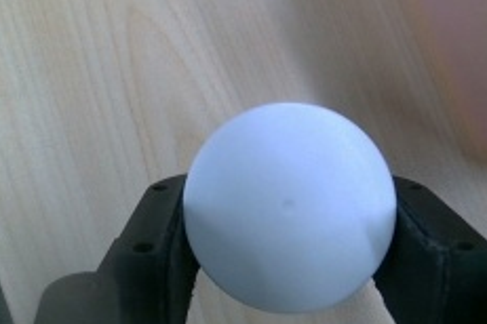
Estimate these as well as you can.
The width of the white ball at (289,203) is 4 cm.
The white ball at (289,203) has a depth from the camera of 7 cm.
